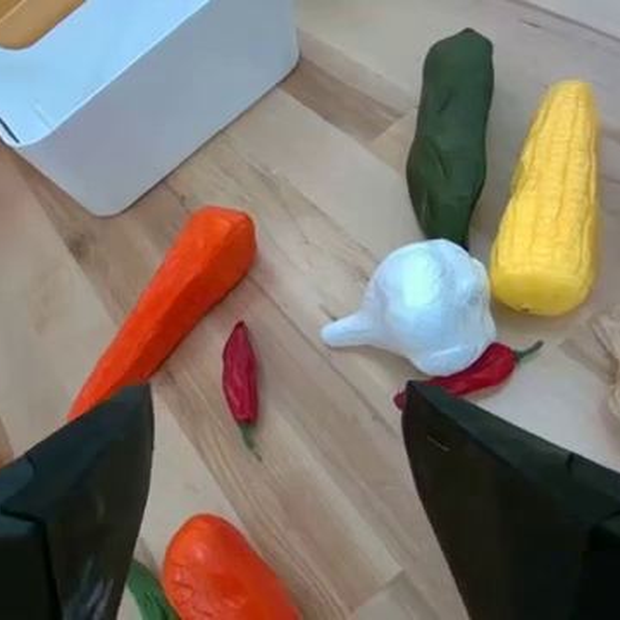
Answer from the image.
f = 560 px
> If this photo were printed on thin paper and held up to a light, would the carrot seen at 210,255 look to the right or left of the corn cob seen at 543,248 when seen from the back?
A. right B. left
A.
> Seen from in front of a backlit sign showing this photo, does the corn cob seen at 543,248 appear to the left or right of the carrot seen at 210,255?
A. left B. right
B.
